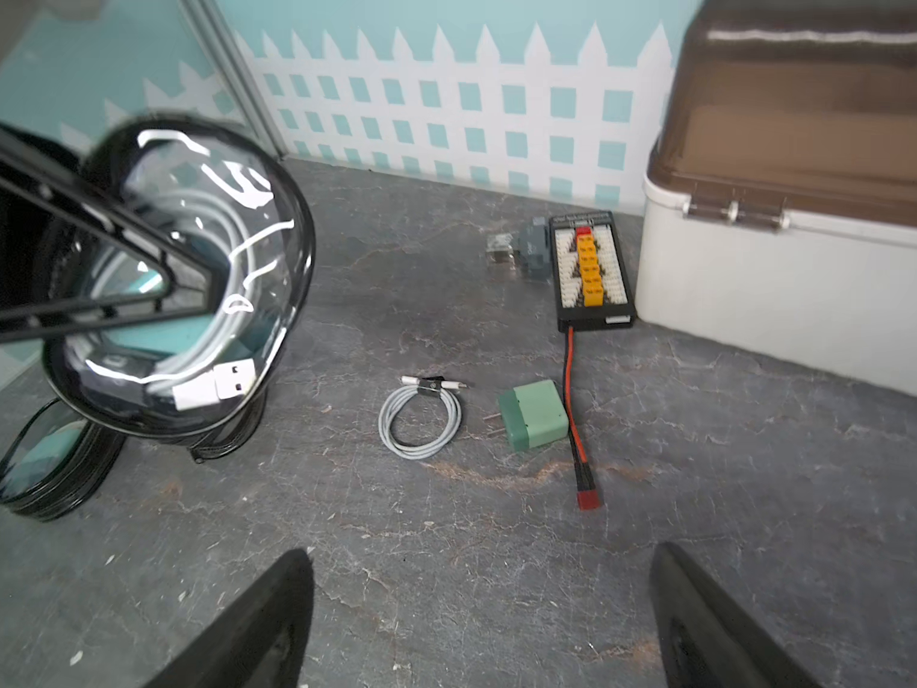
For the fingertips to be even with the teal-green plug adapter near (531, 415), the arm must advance 189mm.
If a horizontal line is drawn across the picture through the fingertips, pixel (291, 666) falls below it.
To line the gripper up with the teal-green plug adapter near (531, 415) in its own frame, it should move 40mm to the right and 88mm down.
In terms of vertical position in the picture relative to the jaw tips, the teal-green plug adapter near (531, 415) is further up.
